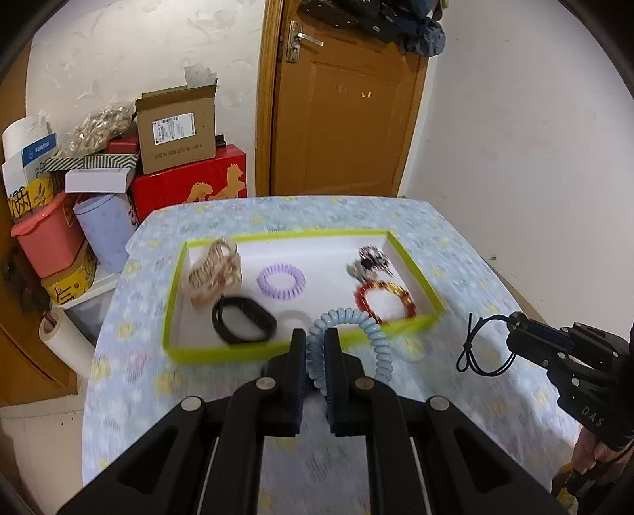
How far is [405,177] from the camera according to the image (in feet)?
4.607

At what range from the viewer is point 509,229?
0.910 metres

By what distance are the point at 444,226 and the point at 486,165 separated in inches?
35.29

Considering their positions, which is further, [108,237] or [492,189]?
[492,189]

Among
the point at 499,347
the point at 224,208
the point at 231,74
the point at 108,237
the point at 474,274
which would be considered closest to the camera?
the point at 499,347

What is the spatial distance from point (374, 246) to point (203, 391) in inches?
10.96

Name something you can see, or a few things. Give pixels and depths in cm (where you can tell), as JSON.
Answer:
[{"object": "purple coil tie", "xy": [280, 280]}, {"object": "light blue coil hair tie", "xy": [359, 322]}, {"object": "wooden door", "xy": [341, 119], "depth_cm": 92.6}, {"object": "yellow-green tray", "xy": [173, 305], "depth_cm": 21.2}, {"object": "dark clip", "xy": [371, 262], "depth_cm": 30.1}, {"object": "black band", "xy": [243, 320]}]

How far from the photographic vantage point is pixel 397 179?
54.25 inches

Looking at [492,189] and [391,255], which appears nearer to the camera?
[391,255]

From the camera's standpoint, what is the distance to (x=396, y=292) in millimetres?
283

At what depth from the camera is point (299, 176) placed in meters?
1.028

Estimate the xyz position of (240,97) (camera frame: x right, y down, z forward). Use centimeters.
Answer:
(-26.7, -64.0, 69.7)

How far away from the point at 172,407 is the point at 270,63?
0.998 m

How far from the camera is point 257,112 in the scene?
0.767 m

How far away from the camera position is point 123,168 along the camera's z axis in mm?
470

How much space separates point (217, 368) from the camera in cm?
19.6

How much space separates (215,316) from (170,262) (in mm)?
147

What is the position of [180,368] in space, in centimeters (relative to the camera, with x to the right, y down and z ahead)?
(-12.3, 9.0, 18.9)
